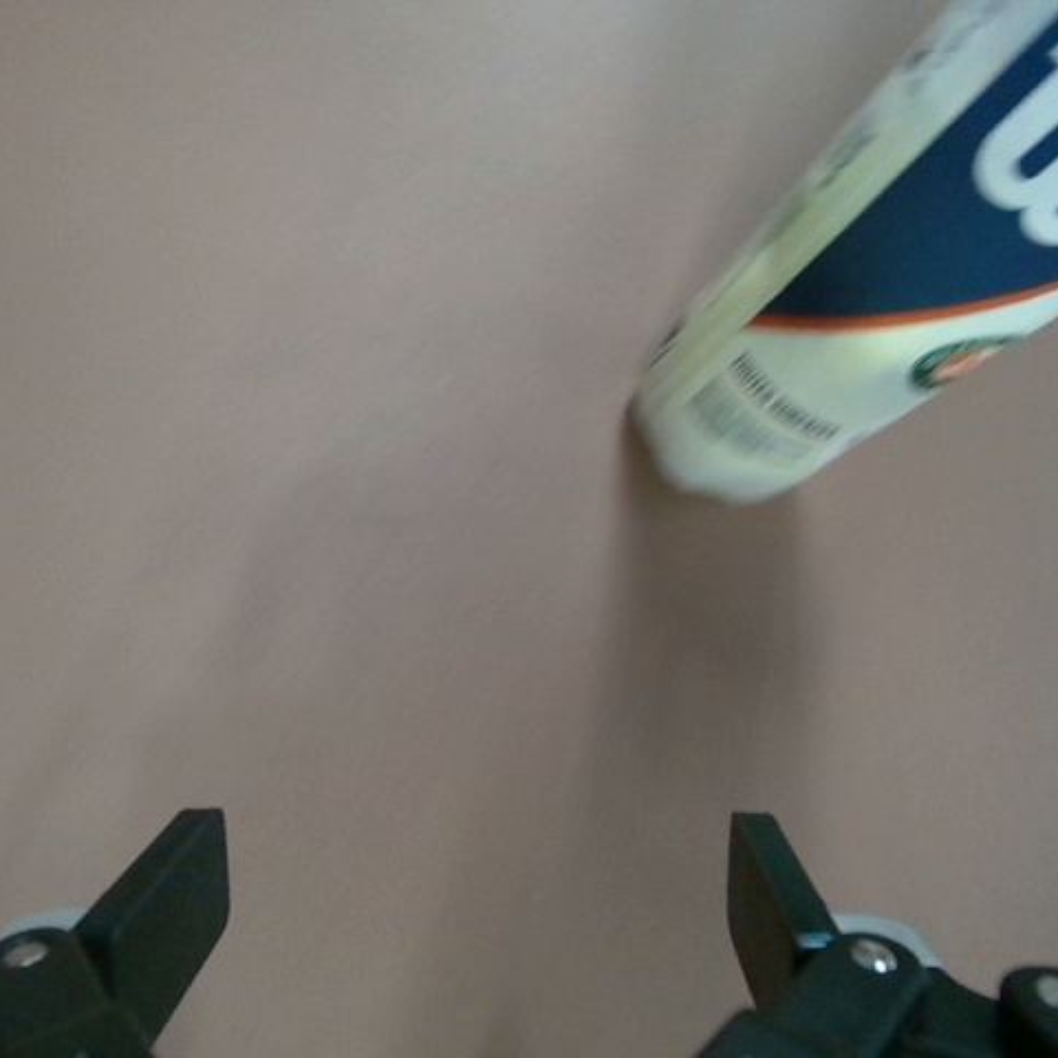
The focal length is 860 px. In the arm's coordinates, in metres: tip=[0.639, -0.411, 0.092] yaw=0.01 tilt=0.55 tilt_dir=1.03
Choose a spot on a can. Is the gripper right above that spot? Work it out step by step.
Can: at (1043, 144)
Where the gripper would land: (402, 866)
Error right in the picture: about 0.090 m
Error up in the picture: about 0.126 m
Picture right, in the arm's axes = (cos(yaw), sin(yaw)) = (cos(0.01), sin(0.01)) = (1.000, 0.010)
Picture up, in the arm's axes = (-sin(yaw), cos(yaw)) = (-0.010, 1.000)
Move = error right * picture right + error up * picture up = 0.090 * (1.000, 0.010) + 0.126 * (-0.010, 1.000) = (0.089, 0.127) m
New position = tip + move = (0.639, -0.411) + (0.089, 0.127) = (0.728, -0.284) m
Distance to move = sqrt(0.089^2 + 0.127^2) = 0.155 m
Lined up (within 0.02 m)? 0.155 >= 0.02, so no
